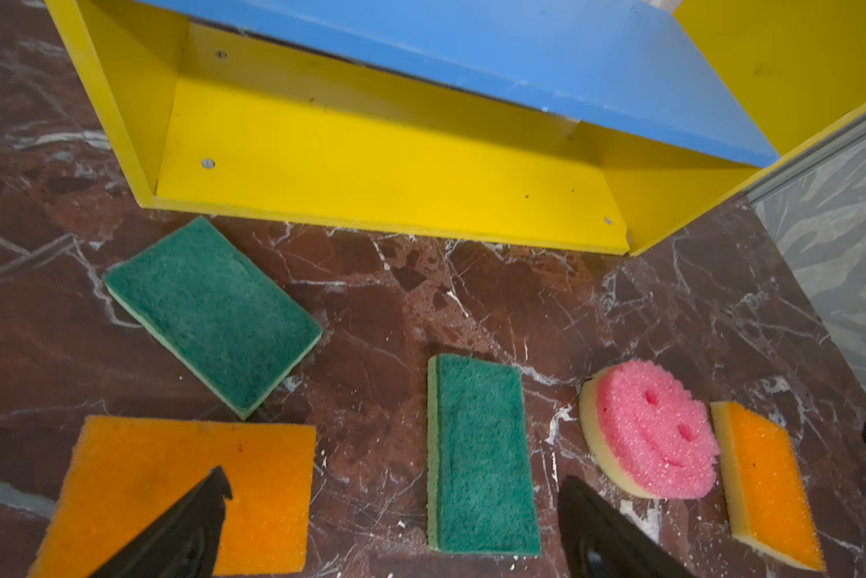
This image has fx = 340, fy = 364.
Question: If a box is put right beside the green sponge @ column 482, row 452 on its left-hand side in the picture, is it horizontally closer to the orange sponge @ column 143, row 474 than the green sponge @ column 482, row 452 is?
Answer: yes

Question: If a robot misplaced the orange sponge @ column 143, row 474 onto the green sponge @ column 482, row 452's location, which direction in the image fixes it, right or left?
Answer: left

